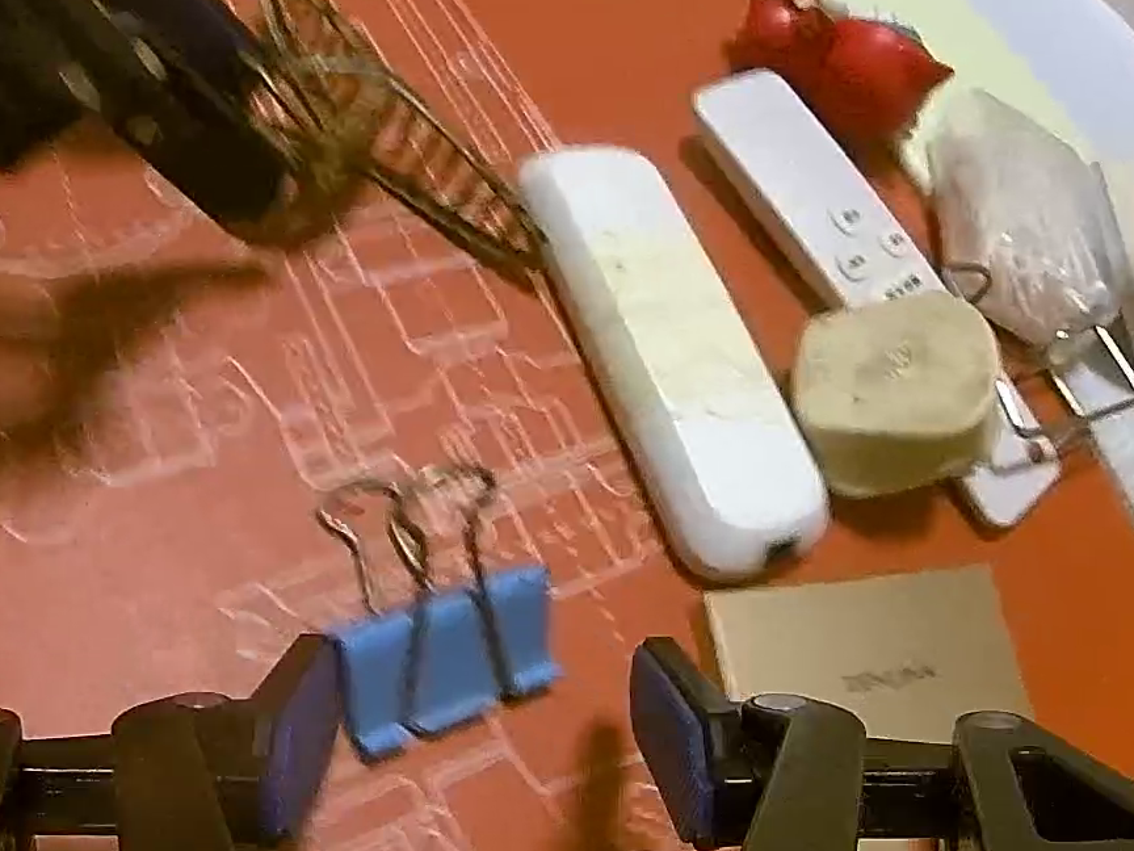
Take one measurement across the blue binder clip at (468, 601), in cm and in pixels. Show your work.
Physical size ≈ 3.3 cm
Edge pixels: (360, 620), (548, 588)
Size in the image = √((548 - 360)² + (620 - 588)²) = 191 px
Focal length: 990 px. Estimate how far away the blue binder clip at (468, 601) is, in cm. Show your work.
Distance from the camera = focal length · physical size / size in the image = 990 · 3.3 / 191 = 17.1 cm
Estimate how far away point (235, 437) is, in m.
0.174
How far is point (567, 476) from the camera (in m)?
0.191
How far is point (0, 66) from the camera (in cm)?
10.7
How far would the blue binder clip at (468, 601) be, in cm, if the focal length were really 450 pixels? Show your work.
Distance from the camera = focal length · physical size / size in the image = 450 · 3.3 / 191 = 7.8 cm
